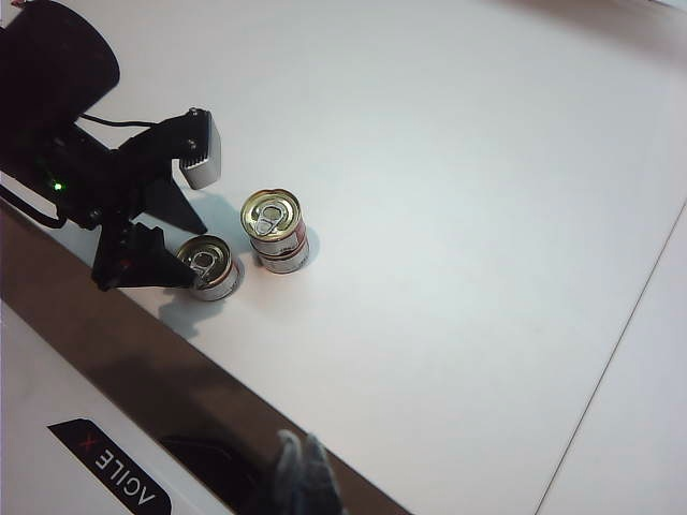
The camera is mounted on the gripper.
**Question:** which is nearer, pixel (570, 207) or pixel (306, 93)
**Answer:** pixel (570, 207)

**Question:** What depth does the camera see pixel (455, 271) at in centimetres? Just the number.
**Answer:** 48.1

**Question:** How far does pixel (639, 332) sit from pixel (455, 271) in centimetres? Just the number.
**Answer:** 17.1

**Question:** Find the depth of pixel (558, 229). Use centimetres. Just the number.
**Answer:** 49.8

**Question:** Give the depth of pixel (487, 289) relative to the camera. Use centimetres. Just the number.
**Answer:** 47.1

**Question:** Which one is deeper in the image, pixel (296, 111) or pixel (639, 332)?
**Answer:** pixel (296, 111)

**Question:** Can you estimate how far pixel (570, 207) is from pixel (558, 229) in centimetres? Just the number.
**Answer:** 3.1

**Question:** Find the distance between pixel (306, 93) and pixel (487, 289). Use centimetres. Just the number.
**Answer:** 32.5

